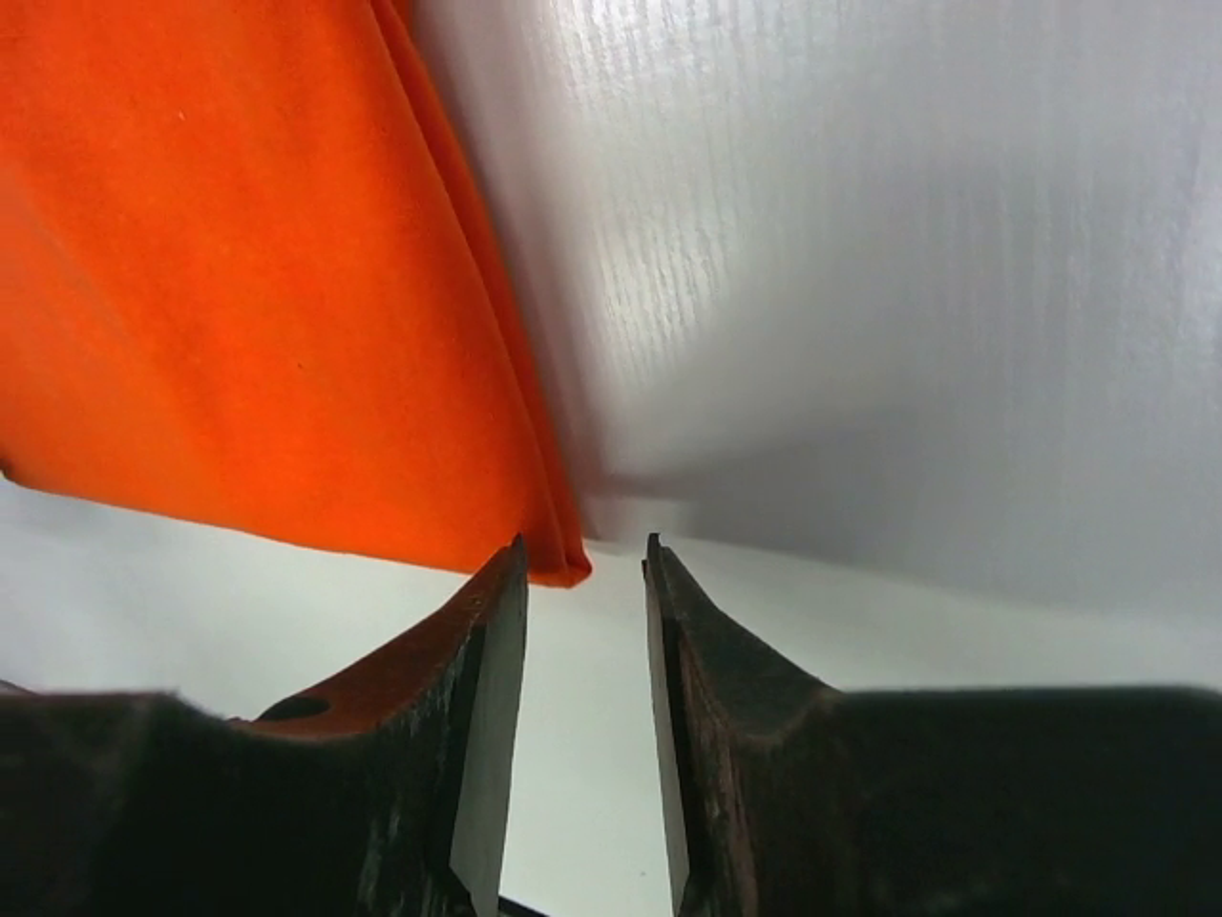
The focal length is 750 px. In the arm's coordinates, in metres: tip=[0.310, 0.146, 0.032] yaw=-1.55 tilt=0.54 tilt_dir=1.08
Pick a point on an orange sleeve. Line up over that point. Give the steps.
Orange sleeve: at (260, 325)
Where the gripper would land: (626, 510)
Offset right in the image ~ -0.079 m
Offset up in the image ~ 0.036 m
Image right, in the arm's axes = (cos(yaw), sin(yaw)) = (cos(-1.55), sin(-1.55)) = (0.021, -1.000)
Image up, in the arm's axes = (-sin(yaw), cos(yaw)) = (1.000, 0.021)
Move = offset right * image right + offset up * image up = -0.079 * (0.021, -1.000) + 0.036 * (1.000, 0.021) = (0.034, 0.080) m
Goal = tip + move = (0.310, 0.146) + (0.034, 0.080) = (0.344, 0.226) m
Length of the move = sqrt(0.034**2 + 0.080**2) = 0.087 m
Lined up to begin with (within 0.02 m)? 0.087 >= 0.02, so no
